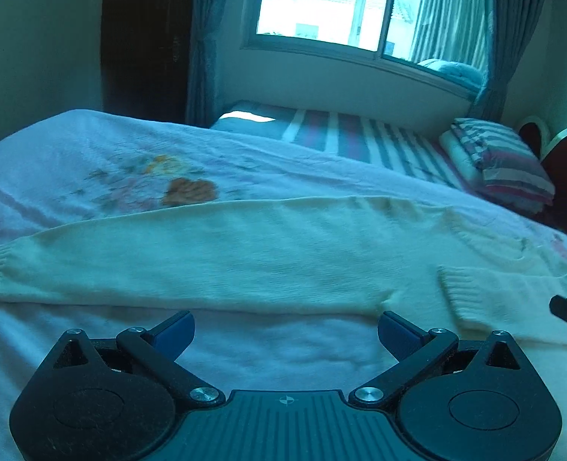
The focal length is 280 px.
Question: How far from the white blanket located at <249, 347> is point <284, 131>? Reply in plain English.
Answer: From point <284, 131> to the white blanket located at <249, 347> it is 1.3 meters.

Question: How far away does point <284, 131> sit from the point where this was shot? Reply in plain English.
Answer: Looking through the camera, point <284, 131> is about 1.3 meters away.

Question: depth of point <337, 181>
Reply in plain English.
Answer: In camera coordinates, point <337, 181> has a depth of 0.3 meters.

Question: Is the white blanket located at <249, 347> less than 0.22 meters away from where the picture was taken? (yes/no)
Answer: yes

